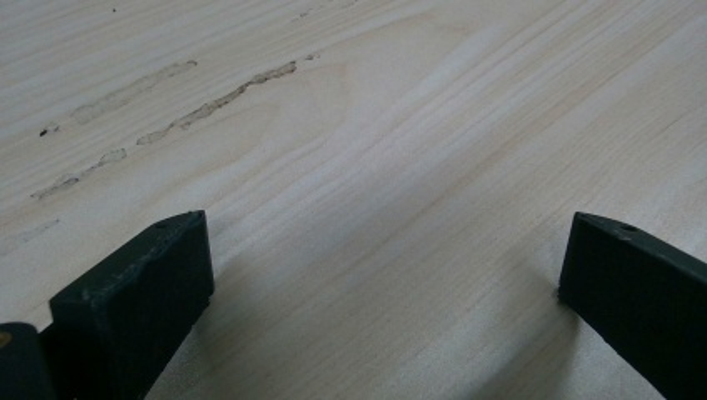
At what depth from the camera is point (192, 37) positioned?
0.144 meters

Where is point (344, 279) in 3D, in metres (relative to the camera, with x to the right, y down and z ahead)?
(-0.002, 0.022, 0.101)

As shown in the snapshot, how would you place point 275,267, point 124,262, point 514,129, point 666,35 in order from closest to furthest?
point 124,262 → point 275,267 → point 514,129 → point 666,35

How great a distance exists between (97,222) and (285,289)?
0.062 meters

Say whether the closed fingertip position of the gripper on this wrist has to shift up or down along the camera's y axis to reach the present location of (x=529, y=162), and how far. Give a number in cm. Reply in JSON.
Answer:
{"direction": "up", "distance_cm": 1.9}

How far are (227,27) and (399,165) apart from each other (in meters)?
0.093

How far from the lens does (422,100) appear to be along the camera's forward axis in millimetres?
129

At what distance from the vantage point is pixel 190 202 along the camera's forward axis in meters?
0.112

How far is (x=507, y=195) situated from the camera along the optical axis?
0.113m

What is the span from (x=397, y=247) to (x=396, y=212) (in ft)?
0.036

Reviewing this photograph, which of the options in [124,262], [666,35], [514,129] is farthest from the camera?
[666,35]

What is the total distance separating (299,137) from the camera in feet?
0.401

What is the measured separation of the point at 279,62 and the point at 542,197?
105 mm

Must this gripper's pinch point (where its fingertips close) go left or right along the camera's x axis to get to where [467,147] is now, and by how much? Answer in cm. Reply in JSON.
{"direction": "right", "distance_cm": 2.8}

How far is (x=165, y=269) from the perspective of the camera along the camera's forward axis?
0.069 meters

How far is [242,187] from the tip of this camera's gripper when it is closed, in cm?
4.6

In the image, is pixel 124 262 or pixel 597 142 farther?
pixel 597 142

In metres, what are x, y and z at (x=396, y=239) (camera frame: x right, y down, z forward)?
(0.013, 0.012, 0.107)

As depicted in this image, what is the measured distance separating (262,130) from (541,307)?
0.332 feet

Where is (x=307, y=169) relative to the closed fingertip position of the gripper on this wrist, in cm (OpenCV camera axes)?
(-2.5, -1.6, 0.4)

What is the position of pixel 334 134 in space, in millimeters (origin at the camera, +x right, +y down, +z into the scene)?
(-6, -22, 123)

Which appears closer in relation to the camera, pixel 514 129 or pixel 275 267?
pixel 275 267

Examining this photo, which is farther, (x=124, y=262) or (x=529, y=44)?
(x=529, y=44)

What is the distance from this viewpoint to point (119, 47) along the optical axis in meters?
0.141

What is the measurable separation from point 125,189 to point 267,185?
0.045 meters

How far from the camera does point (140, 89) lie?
132 mm

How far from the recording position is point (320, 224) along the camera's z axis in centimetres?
10.9
